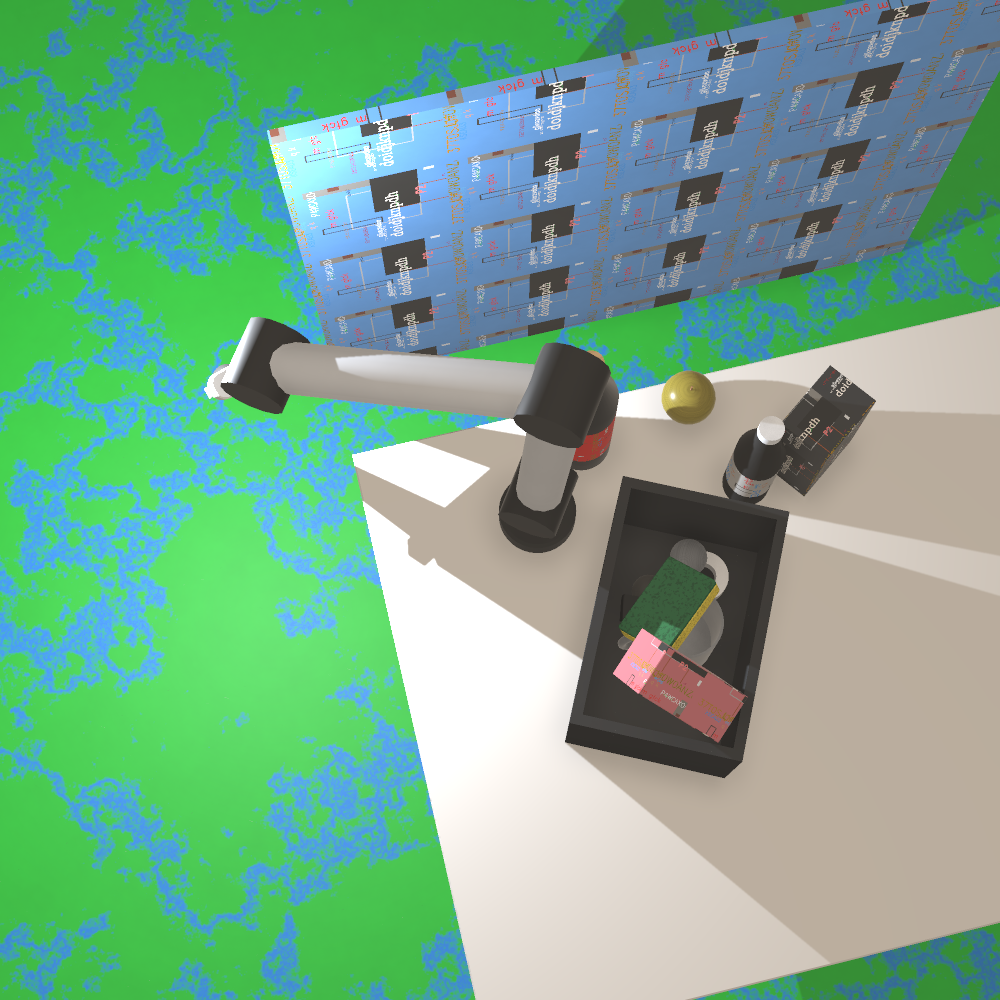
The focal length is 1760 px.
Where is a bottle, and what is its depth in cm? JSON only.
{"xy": [755, 462], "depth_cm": 208.9}
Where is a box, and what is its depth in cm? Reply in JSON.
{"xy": [821, 428], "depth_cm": 209.3}
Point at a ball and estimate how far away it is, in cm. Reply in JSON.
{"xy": [690, 553], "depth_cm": 215.2}
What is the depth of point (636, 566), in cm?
221.7
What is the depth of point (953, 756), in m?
2.156
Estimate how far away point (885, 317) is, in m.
3.020
